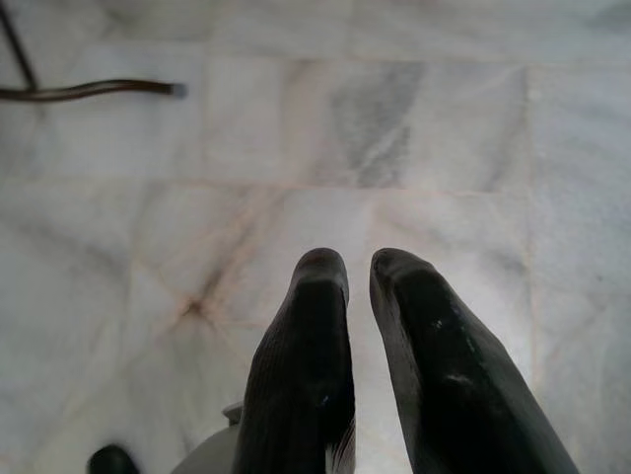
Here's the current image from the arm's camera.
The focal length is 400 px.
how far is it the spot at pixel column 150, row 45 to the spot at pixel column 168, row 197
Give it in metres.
0.335 m
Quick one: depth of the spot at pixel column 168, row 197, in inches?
29.4 in
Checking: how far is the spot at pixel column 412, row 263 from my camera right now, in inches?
3.2 in
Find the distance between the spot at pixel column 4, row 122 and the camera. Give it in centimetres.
83.3 cm
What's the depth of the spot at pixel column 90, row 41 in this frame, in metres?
0.838 m
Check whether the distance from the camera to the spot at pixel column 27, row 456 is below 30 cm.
No
